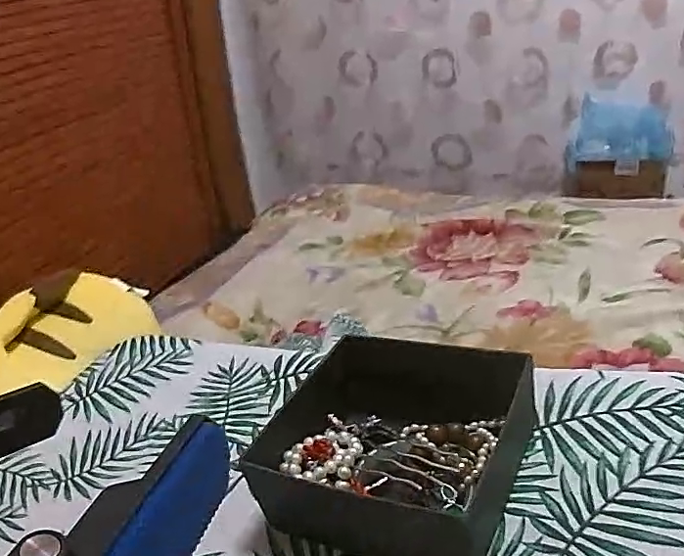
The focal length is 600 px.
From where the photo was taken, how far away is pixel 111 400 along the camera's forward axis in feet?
1.596

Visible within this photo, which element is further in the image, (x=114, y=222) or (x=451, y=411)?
(x=114, y=222)

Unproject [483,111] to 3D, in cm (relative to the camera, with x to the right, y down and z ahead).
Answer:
(50.5, -61.1, 210.0)

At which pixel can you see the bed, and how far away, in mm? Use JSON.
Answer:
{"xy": [525, 270], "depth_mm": 1147}

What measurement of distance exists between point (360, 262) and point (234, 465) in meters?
0.934

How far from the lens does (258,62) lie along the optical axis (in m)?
2.364

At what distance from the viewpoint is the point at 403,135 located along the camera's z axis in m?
2.263

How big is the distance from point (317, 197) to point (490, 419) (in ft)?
4.183

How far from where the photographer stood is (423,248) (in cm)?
132.0

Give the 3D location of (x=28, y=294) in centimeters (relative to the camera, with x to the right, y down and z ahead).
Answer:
(-45.2, 2.6, 78.0)

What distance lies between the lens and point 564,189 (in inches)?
82.04

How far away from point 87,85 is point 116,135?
0.443ft

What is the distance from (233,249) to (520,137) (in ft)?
3.935

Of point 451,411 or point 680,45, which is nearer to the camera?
point 451,411

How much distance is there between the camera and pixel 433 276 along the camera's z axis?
1.195m

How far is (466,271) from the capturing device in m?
1.190

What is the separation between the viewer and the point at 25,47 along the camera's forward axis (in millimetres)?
950

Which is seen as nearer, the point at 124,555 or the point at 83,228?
the point at 124,555
